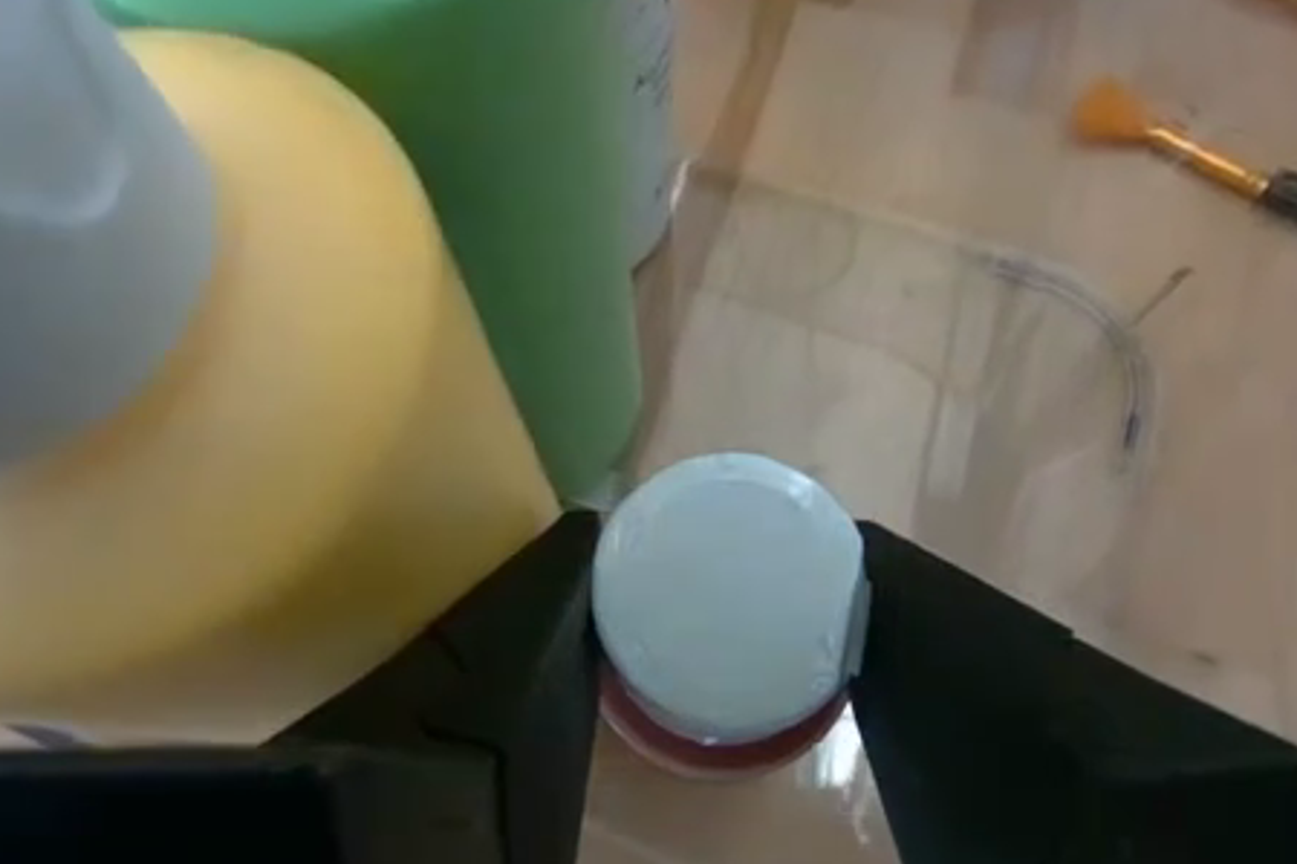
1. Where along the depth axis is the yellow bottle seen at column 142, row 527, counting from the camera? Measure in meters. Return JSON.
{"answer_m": 0.051}
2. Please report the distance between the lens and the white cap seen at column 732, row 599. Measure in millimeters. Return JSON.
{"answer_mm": 87}
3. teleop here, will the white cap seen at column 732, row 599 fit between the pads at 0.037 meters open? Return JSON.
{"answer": true}
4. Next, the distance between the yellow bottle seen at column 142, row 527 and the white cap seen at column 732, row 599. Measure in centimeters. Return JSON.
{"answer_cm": 5.3}
